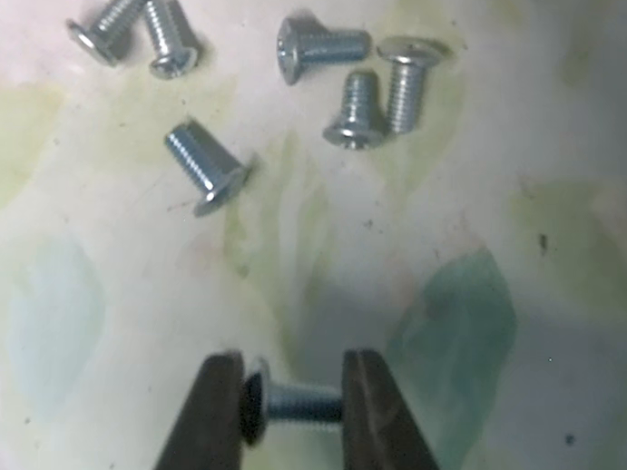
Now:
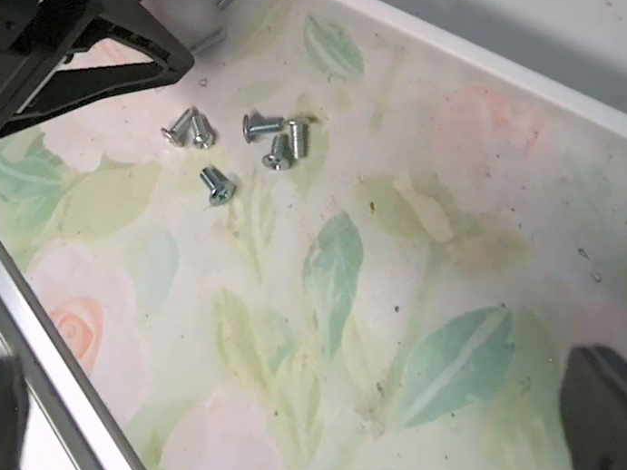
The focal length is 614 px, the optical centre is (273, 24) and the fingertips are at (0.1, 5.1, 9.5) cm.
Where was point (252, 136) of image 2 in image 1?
[300, 68]
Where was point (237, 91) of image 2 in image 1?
out of view
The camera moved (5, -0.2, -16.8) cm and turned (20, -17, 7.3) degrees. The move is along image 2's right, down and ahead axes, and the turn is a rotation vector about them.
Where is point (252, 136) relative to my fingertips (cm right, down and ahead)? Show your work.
Match in image 1: (300, 68)
Lens distortion: small
Without the rotation = (300, 68) rotated by (-20, 17, -7.3) degrees = (526, 293)
Parallax in x = 526 - 252 = 274 px
Pixels from centre = 526 - 273 = 253 px
Depth = (focal length · move right - pixels from centre · move ahead) / parallax = (614 · 5 - 253 · (-16.8)) / 274 = (3070 - (-4250.4)) / 274 = 7320.4 / 274 = 26.7 cm
Right of the camera ≈ -0.9 cm
Down from the camera ≈ 4.5 cm
From the fingertips = (right, down, depth) - fingertips = (-0.9, 4.5, 26.7) - (0.1, 5.1, 9.5) = (-1.0, -0.6, 17.2) cm
If I closed now, would that point be between the fingertips? no
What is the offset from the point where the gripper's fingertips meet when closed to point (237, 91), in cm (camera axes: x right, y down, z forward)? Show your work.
Match in image 1: out of view, so can't triangulate
Estimated depth ≈ 28.1 cm
Right of the camera ≈ -1.6 cm
Down from the camera ≈ 2.9 cm
From the fingertips = (right, down, depth) - fingertips = (-1.6, 2.9, 28.1) - (0.1, 5.1, 9.5) = (-1.7, -2.2, 18.6) cm
If I closed now, would that point be between the fingertips? no
